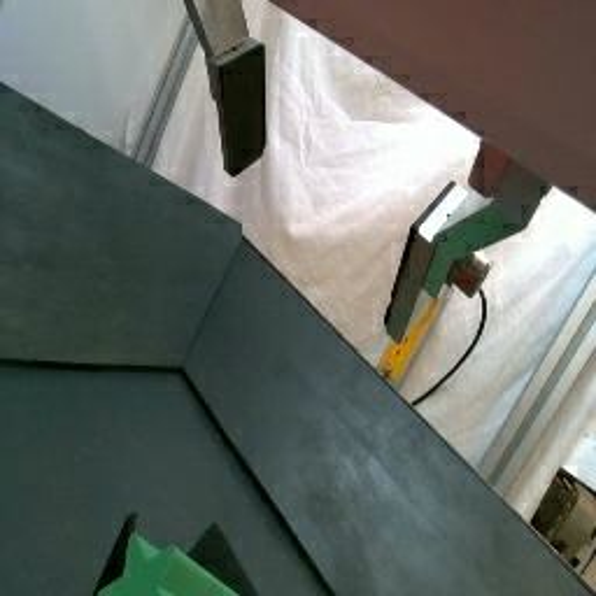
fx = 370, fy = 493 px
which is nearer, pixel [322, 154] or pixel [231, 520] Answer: pixel [231, 520]
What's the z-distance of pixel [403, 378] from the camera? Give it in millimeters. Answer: roughly 579 millimeters
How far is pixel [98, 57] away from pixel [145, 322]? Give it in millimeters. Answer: roughly 680 millimeters
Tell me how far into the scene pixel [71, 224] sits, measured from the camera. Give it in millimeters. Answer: roughly 399 millimeters
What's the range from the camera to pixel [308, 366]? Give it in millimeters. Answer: roughly 516 millimeters
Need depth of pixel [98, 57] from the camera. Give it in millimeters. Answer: roughly 878 millimeters
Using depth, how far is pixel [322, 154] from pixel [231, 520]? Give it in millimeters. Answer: roughly 520 millimeters
